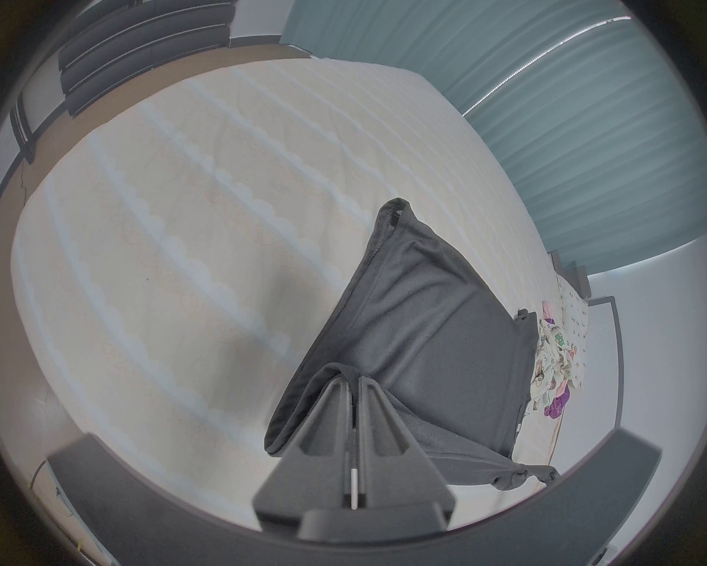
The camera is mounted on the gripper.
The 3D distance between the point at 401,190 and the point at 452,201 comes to 138 mm.
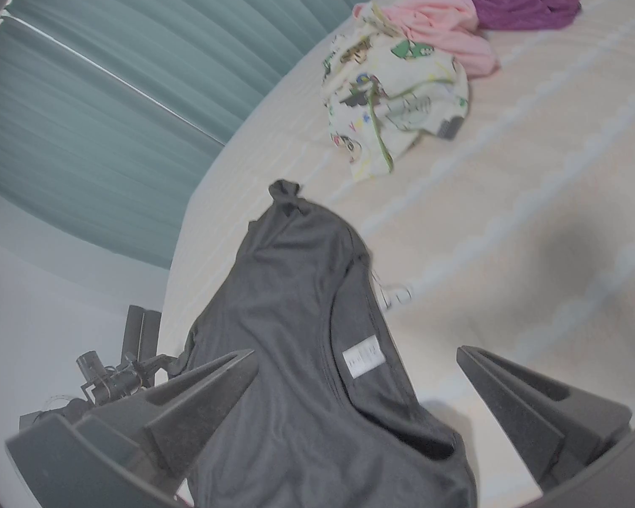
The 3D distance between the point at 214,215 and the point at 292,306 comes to 548 mm.
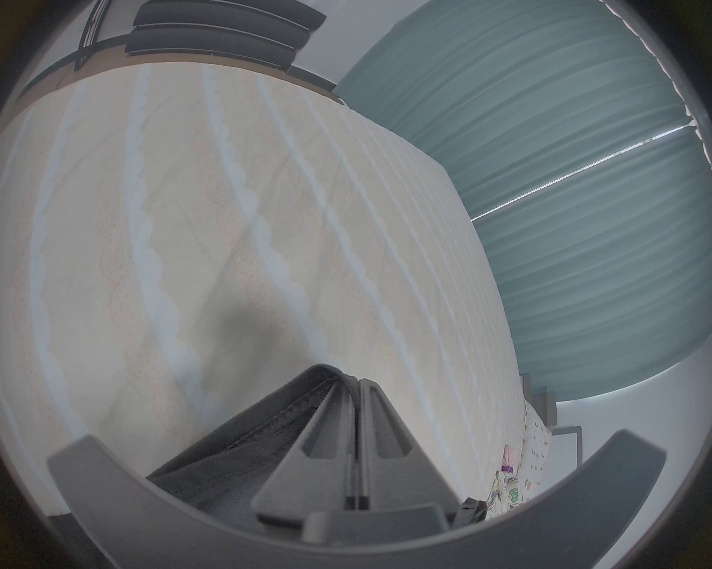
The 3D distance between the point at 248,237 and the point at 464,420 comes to 378 mm.
